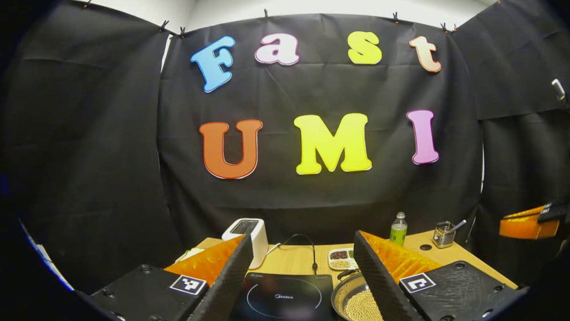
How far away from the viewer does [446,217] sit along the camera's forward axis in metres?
0.770

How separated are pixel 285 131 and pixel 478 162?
1.093m

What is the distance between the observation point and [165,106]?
0.889m

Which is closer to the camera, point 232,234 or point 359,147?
point 232,234

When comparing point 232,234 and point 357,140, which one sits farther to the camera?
point 357,140

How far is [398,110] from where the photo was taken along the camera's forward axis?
79.1 centimetres

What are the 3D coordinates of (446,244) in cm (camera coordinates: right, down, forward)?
(60.6, 38.8, 51.5)

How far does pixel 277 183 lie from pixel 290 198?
94 millimetres

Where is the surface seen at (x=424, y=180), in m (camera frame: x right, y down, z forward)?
(0.667, 0.119, 0.794)

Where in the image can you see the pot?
[360,307]

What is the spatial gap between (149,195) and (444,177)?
4.814ft

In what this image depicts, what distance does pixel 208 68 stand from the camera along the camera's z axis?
86.2cm

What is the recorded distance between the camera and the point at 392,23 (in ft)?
2.485

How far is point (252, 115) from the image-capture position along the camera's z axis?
0.857 meters

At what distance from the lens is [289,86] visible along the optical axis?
2.740ft

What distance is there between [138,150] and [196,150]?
0.305 m

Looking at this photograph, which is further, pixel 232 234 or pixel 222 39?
pixel 222 39

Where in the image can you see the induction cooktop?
(283, 310)

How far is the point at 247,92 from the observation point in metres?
0.853
